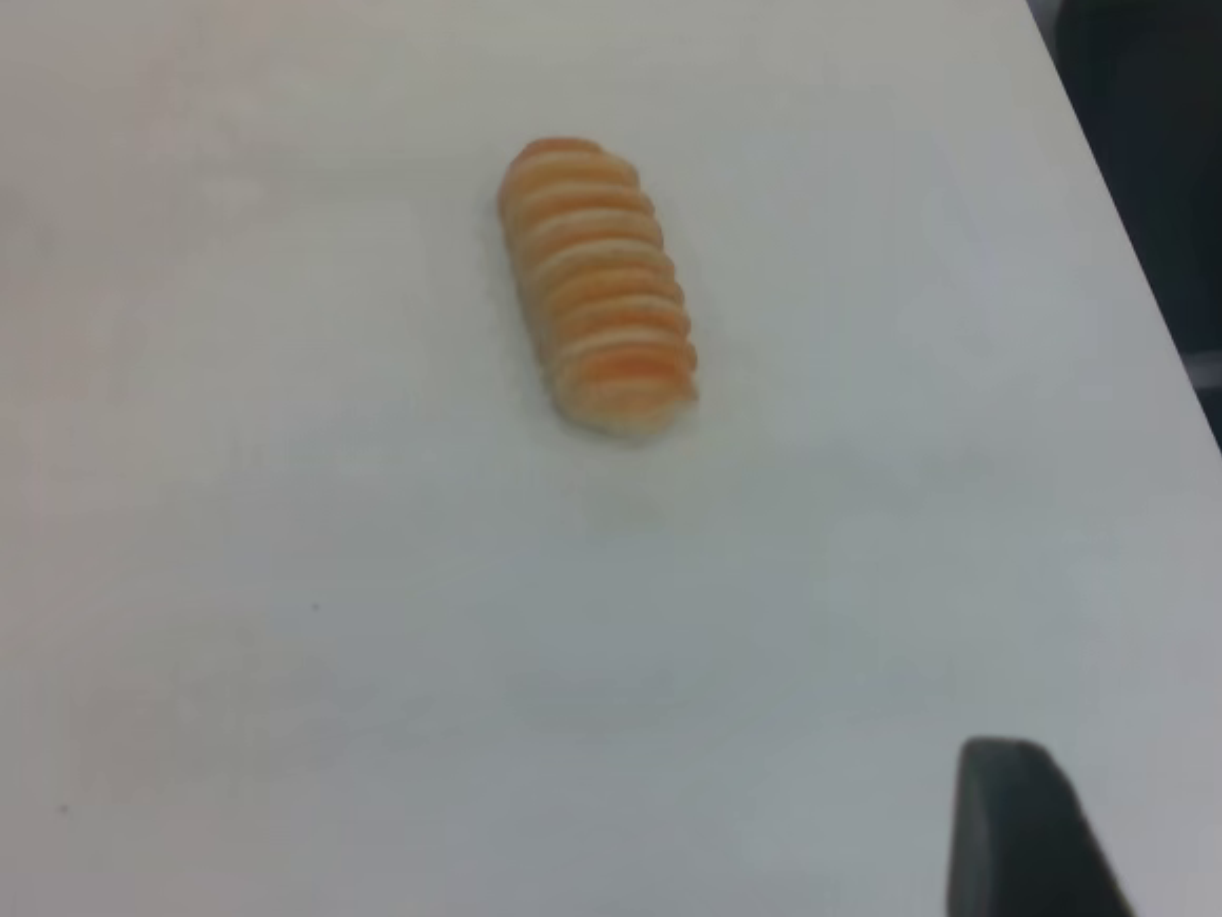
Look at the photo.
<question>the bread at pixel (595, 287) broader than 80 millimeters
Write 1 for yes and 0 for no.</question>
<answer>0</answer>
